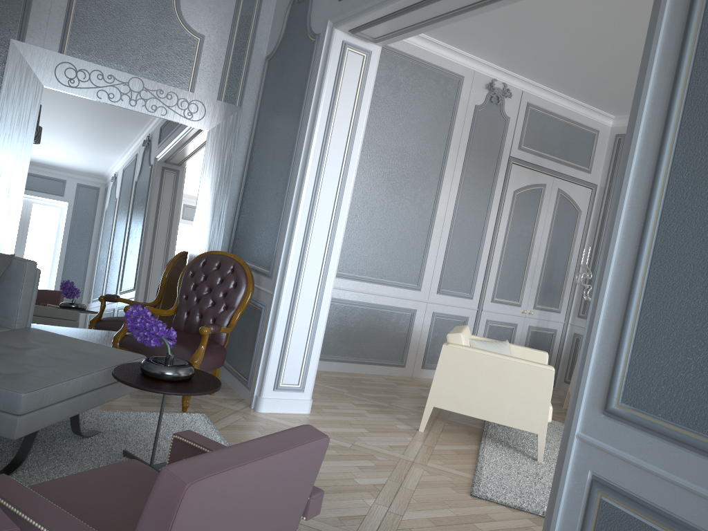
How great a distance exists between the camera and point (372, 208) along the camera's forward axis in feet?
16.0

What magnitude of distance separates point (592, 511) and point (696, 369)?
46cm

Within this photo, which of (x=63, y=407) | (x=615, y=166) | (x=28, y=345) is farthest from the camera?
(x=615, y=166)

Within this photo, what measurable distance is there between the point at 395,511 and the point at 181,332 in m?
1.68

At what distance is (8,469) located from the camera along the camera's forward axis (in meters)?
2.16

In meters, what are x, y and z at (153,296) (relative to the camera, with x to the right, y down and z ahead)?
(-1.28, 0.27, 3.90)

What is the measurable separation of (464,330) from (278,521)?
289cm

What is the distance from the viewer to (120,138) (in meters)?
3.79

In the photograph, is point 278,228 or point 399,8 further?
point 278,228

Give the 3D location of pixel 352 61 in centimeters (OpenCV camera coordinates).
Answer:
(-1, -110, 349)

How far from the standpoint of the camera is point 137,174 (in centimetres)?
385

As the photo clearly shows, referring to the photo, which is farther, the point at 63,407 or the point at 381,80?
the point at 381,80

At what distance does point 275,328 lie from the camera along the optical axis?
3.45 metres

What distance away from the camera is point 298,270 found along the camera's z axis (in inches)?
137

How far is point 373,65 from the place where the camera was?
11.7 ft

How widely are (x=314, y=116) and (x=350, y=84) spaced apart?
0.28 metres

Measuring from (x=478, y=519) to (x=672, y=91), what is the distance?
187 cm

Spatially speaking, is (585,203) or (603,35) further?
(585,203)

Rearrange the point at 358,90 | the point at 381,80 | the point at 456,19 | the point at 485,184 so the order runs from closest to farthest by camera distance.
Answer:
the point at 456,19
the point at 358,90
the point at 381,80
the point at 485,184

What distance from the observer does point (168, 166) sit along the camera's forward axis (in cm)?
394

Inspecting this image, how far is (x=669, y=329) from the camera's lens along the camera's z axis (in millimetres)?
1475

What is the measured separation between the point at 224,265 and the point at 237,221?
25.0 inches

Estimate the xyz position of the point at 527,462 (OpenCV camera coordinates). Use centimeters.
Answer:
(99, 118, 347)
